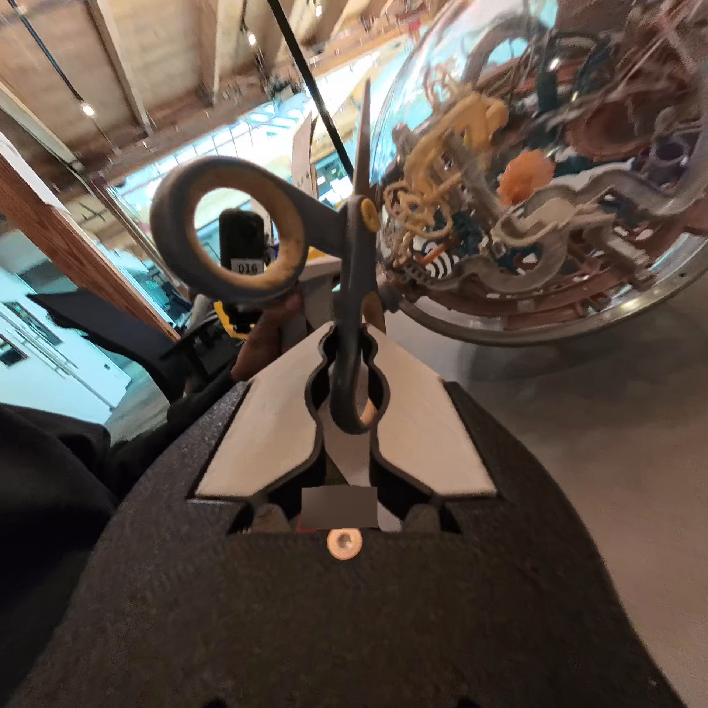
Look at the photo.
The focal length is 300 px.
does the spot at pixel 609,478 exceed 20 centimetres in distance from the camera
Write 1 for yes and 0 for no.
0
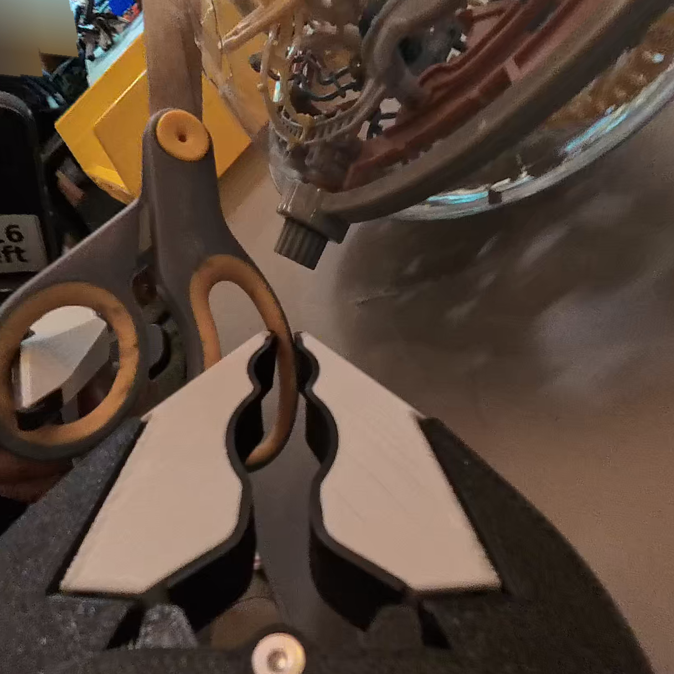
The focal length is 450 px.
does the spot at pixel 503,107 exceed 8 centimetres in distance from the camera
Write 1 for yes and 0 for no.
1
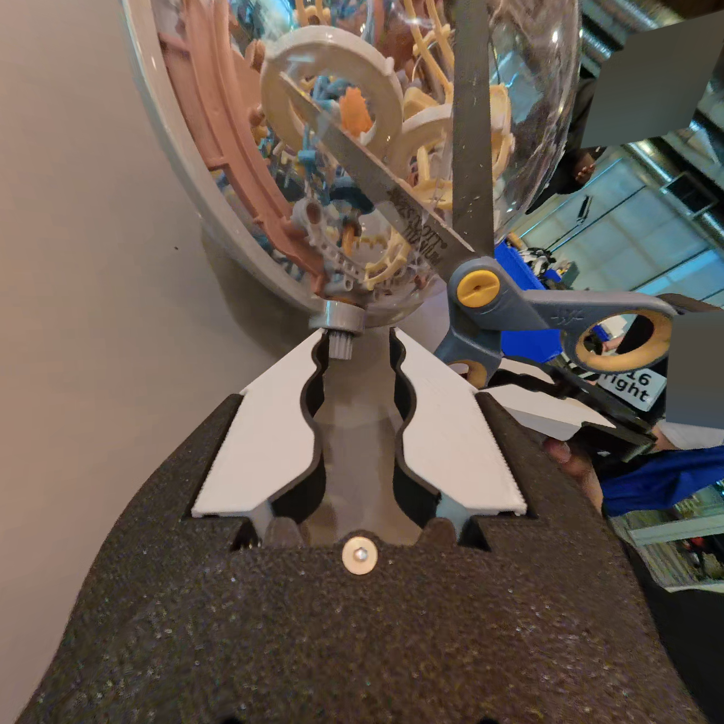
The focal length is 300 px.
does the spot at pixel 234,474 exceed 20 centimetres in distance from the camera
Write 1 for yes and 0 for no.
0
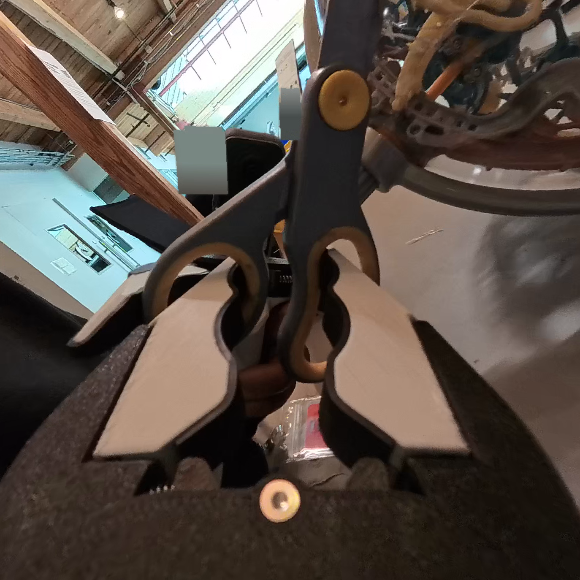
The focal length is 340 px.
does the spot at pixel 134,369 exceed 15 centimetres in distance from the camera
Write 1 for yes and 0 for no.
0
